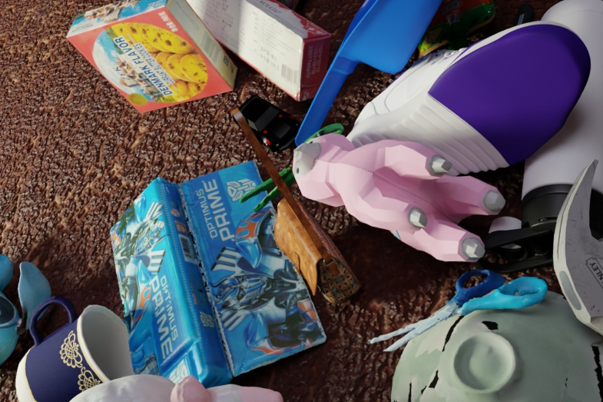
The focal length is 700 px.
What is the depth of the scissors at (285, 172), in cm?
66.4
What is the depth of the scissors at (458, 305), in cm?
49.4
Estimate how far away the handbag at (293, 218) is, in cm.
55.1
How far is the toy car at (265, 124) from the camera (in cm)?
74.9
